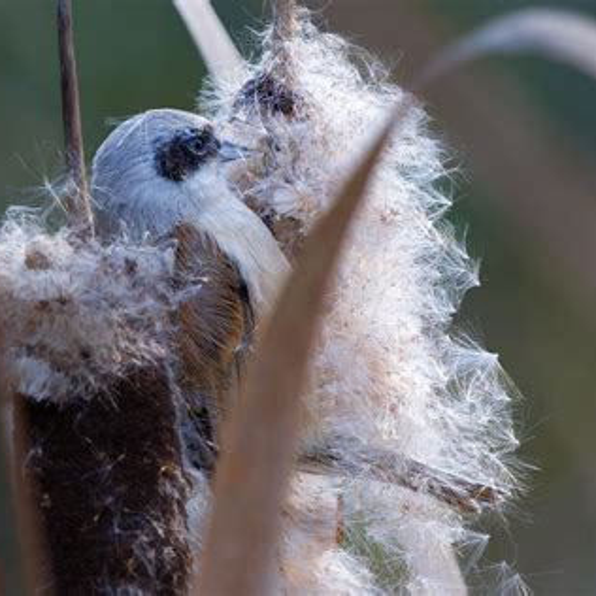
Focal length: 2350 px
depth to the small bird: 16.7 inches
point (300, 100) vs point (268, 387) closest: point (268, 387)
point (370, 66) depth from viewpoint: 16.8 inches
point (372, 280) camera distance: 16.0 inches
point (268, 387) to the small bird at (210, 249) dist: 4.9 inches
